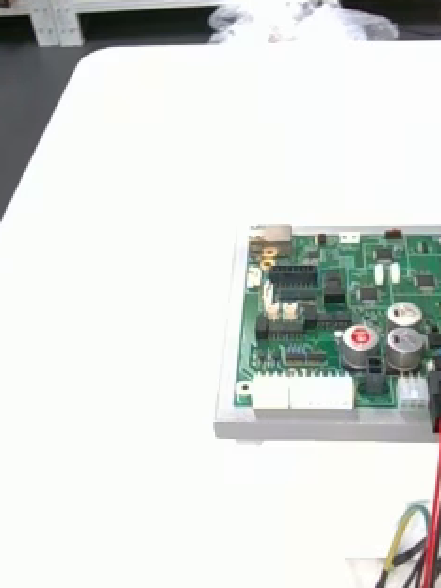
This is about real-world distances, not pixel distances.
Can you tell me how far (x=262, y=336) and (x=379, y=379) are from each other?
74 millimetres

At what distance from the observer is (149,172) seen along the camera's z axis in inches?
30.62

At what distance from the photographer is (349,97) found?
0.88 meters

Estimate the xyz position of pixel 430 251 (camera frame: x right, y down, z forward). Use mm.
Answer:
(131, -26, 461)

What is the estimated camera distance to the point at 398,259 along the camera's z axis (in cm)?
45.7

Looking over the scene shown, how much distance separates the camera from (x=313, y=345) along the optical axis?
16.03 inches

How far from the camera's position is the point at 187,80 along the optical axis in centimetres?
94.8

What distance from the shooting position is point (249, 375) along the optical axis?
399 mm

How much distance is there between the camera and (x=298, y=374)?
0.39 metres

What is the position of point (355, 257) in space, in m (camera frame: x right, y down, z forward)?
(0.084, -0.022, 0.463)

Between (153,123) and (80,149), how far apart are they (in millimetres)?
92

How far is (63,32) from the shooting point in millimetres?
2608

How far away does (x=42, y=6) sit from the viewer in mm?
2561

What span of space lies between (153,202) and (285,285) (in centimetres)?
31.6

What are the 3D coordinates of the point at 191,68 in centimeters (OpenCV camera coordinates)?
(-3.7, -28.5, 97.2)
